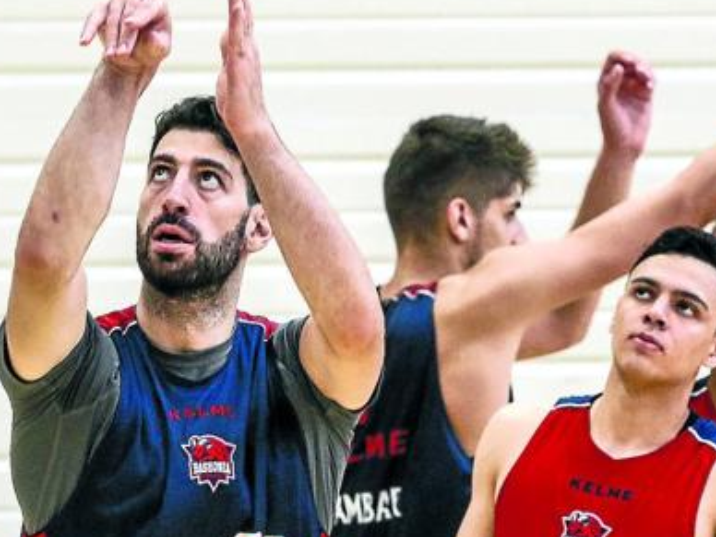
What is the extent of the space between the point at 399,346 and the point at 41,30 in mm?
2872

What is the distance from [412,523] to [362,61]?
2974 mm

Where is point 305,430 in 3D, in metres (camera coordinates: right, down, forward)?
(-0.11, 0.35, 9.62)

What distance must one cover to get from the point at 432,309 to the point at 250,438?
8.89ft

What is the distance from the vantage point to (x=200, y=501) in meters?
9.36

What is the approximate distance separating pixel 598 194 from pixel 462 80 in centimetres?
161

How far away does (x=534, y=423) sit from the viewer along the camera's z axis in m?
10.8

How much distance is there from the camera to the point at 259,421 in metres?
9.58

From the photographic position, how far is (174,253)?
9.53 meters

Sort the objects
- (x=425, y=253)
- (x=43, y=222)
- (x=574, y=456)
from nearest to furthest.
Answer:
1. (x=43, y=222)
2. (x=574, y=456)
3. (x=425, y=253)

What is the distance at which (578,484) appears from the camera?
1035 cm

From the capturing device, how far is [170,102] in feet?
47.6

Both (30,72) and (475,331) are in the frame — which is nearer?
(475,331)

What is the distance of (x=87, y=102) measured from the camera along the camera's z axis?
8.87 metres

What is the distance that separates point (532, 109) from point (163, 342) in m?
5.21

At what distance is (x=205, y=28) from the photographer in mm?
14644

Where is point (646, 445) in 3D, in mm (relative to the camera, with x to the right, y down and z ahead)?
(680, 417, 10413)

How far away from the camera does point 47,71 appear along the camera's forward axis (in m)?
14.6

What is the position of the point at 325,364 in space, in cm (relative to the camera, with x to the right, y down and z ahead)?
(-7, 20, 942)

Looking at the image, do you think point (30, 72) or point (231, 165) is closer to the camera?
point (231, 165)

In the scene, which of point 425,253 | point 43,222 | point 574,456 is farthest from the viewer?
point 425,253

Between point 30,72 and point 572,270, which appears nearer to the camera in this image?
point 572,270

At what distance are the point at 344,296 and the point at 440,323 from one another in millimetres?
3040
